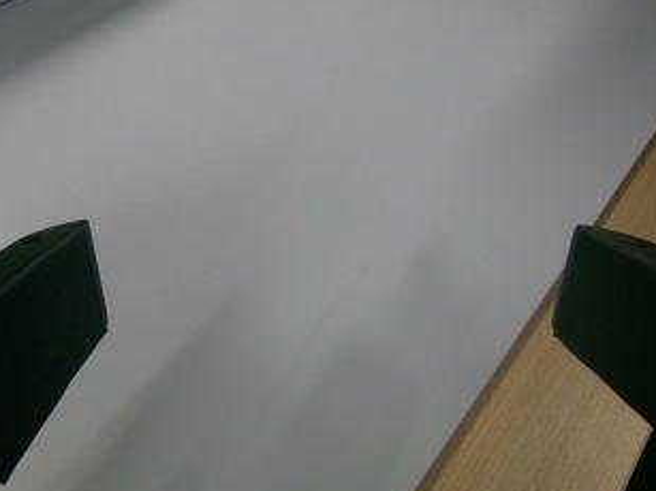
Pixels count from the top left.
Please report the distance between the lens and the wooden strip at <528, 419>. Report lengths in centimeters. 14.1
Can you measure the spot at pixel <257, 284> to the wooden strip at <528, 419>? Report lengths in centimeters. 9.0
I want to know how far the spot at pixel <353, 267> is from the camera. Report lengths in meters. 0.141
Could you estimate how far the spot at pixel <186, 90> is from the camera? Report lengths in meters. 0.173
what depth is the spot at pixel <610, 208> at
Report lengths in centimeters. 17.4
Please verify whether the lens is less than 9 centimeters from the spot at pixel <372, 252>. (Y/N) N
